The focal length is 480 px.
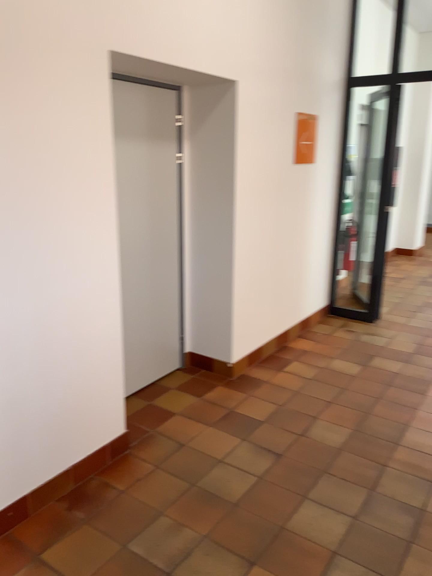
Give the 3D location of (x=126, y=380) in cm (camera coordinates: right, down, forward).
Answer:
(-62, 68, 331)

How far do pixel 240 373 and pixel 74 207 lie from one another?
202 centimetres

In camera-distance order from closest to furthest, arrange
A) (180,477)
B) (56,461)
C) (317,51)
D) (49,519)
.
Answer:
(49,519)
(56,461)
(180,477)
(317,51)

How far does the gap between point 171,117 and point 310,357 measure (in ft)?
7.25

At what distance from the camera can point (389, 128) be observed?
4547 mm

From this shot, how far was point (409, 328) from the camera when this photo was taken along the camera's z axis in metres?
4.68

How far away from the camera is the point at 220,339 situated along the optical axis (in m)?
3.65

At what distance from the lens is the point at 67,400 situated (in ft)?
7.65

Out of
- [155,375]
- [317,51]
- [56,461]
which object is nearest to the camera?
[56,461]

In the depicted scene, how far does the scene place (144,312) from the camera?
335 centimetres

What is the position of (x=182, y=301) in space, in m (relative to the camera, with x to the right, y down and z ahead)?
(-0.26, 0.16, 3.74)

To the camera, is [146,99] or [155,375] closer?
[146,99]

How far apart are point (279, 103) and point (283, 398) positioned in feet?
7.15

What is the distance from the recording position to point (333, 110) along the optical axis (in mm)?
4438

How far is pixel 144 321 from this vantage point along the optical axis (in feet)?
11.0

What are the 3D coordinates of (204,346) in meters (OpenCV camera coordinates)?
(-0.08, 0.51, 3.73)

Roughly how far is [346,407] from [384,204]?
2.33m

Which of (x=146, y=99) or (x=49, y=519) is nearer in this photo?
(x=49, y=519)

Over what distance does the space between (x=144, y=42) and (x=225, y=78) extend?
740mm

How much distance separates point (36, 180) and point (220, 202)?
1590 millimetres

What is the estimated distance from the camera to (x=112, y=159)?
2.82m

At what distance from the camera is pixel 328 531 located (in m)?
2.14

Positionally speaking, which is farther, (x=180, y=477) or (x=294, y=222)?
(x=294, y=222)
